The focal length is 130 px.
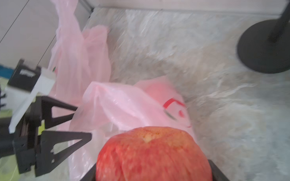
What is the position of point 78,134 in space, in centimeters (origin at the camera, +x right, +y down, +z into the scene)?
(-12.4, 7.6, 25.8)

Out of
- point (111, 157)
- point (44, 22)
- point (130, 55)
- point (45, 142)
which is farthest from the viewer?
point (44, 22)

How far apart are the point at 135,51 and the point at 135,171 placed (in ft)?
1.349

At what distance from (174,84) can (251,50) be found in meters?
0.180

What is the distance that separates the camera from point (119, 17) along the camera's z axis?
53.7 centimetres

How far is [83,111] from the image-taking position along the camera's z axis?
27.1cm

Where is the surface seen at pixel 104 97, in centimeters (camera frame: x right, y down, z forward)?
(-7.2, 1.2, 24.6)

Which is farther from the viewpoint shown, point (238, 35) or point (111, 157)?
point (238, 35)

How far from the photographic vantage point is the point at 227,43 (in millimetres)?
310

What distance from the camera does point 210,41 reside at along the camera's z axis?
0.332 metres

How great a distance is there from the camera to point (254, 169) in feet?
0.732

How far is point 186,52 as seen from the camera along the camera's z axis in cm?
35.4

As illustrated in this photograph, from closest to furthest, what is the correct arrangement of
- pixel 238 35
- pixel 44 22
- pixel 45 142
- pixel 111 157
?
pixel 111 157 < pixel 45 142 < pixel 238 35 < pixel 44 22

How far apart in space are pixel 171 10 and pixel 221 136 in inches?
14.86

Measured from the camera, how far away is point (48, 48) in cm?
63.2

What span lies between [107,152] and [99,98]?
19.2cm

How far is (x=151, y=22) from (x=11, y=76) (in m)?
0.383

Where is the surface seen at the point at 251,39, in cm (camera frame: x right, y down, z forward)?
(23.3, -10.5, 27.4)

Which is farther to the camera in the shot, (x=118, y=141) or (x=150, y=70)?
(x=150, y=70)

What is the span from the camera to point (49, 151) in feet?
0.757

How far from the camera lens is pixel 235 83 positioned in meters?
0.278

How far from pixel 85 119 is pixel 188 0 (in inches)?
15.36
